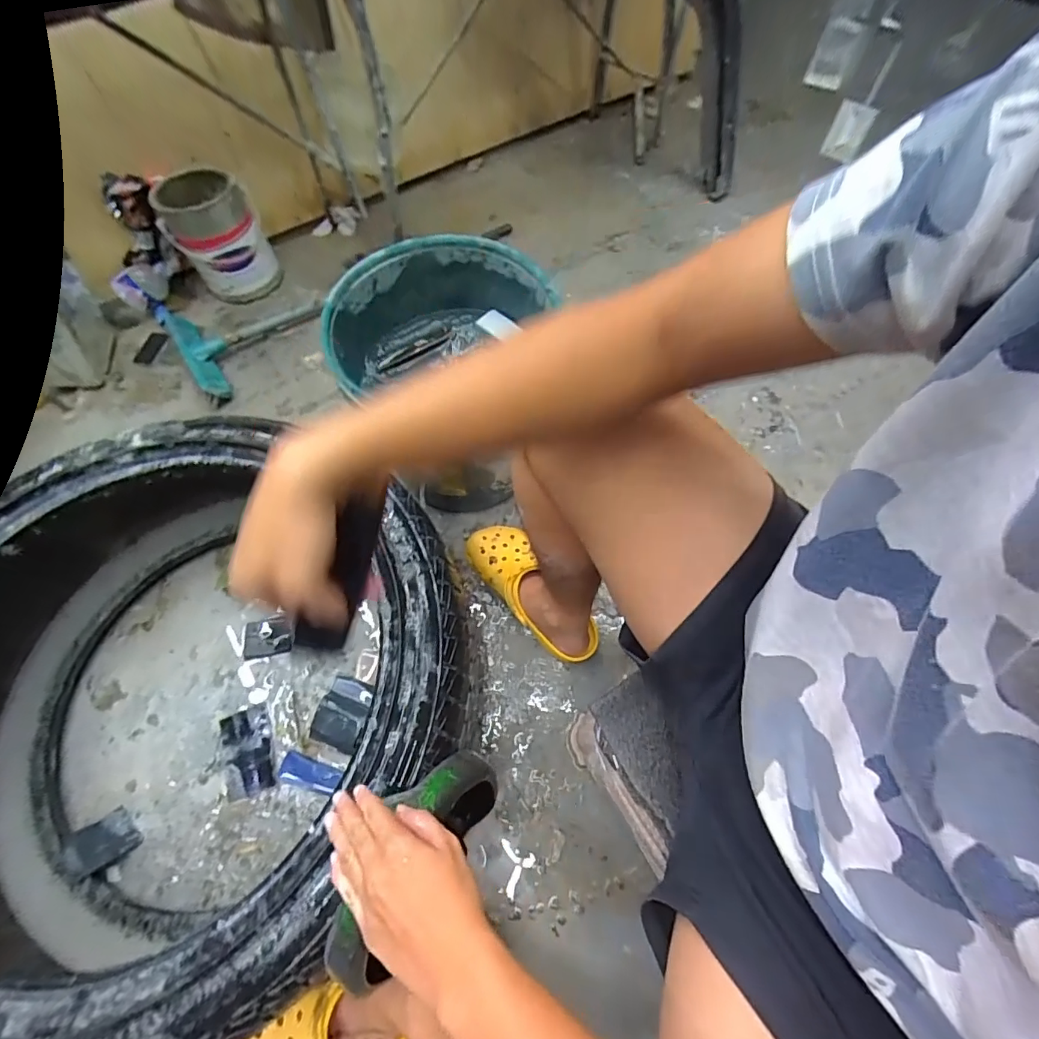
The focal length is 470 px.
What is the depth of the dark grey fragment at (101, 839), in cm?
60.8
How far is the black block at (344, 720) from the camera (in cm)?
68.5
